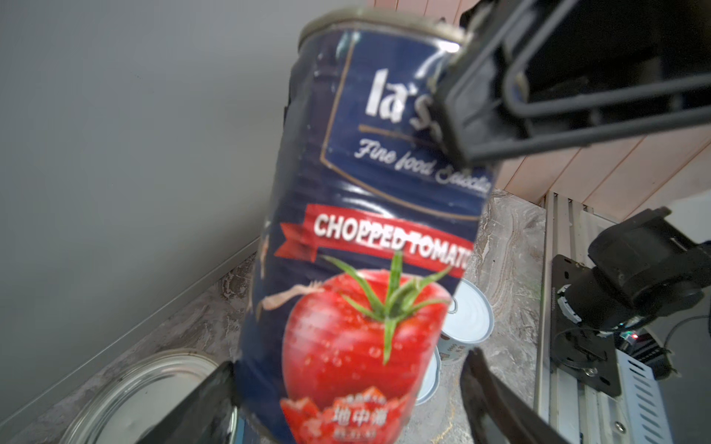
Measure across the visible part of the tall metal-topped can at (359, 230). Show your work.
True size ≈ 5.6 cm
Edges: (267, 213), (471, 252)
Size in pixels = √((471 - 267)² + (252 - 213)²) = 208 px
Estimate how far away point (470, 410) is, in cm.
8.7
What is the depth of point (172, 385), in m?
0.153
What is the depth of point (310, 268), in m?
0.062
